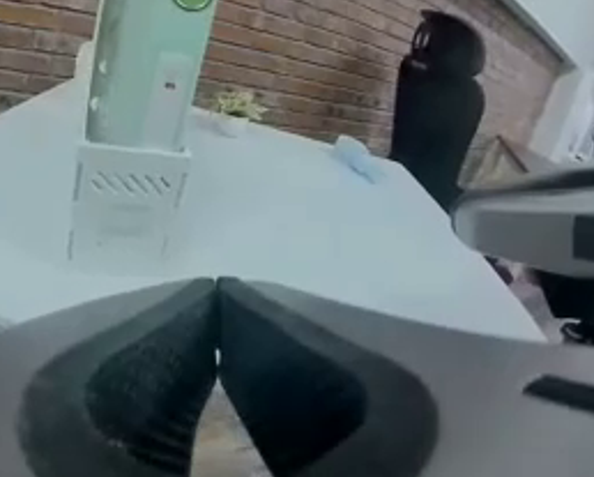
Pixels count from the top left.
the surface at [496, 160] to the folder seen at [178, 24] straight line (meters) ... 2.397
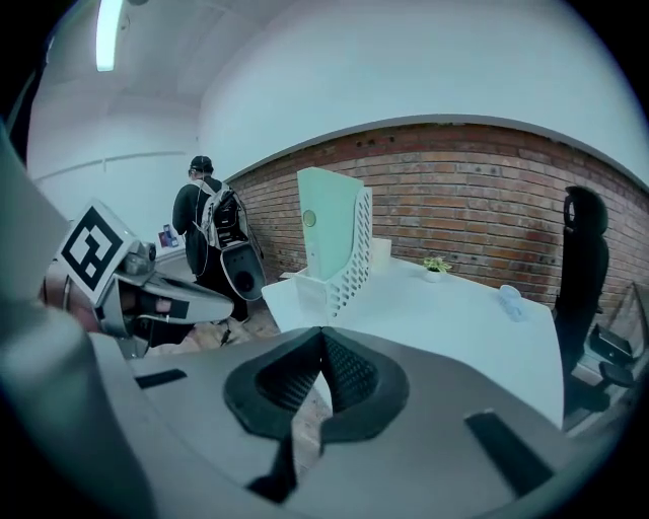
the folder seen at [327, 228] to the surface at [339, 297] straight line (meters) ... 0.158
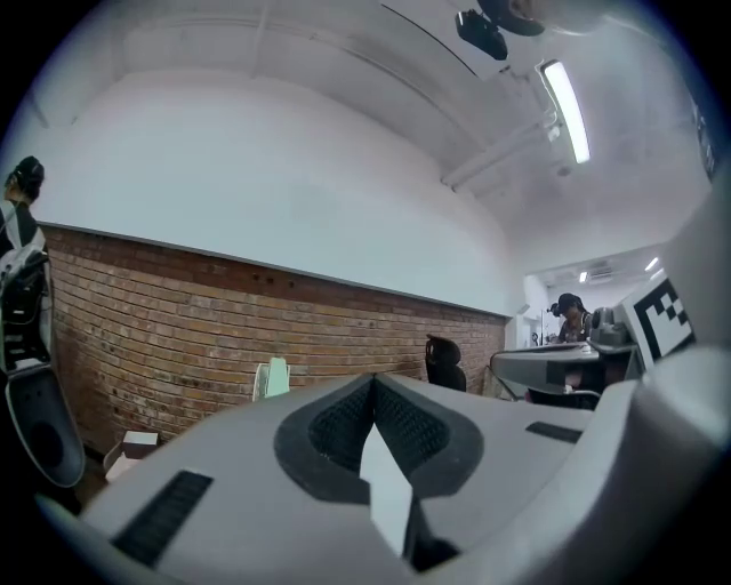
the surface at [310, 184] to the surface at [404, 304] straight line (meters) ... 1.027
